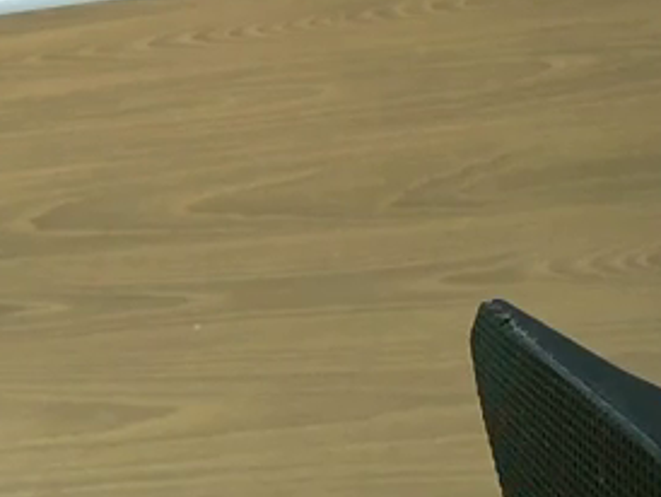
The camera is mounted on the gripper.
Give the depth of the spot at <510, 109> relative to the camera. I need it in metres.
Maybe 0.611 metres.
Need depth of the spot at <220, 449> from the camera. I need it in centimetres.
Estimated at 49.7 centimetres.
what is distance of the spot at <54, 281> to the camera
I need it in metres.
It's about 0.584 metres away.
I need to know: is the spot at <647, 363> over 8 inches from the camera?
Yes.
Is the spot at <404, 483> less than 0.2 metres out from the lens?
No.
